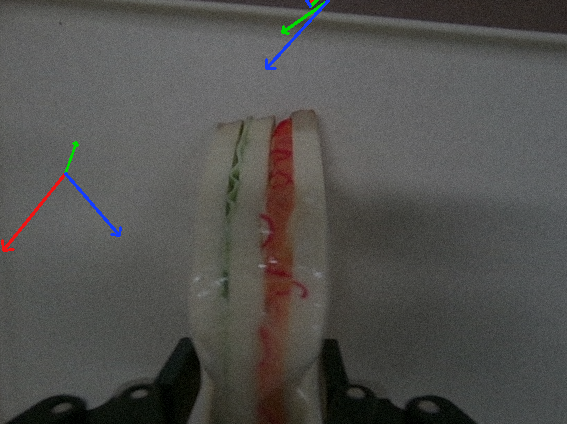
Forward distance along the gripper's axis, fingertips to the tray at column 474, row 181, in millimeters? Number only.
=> 37
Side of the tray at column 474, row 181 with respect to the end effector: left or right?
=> right
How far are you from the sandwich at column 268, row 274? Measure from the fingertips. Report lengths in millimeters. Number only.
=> 44
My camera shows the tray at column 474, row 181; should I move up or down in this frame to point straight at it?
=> up
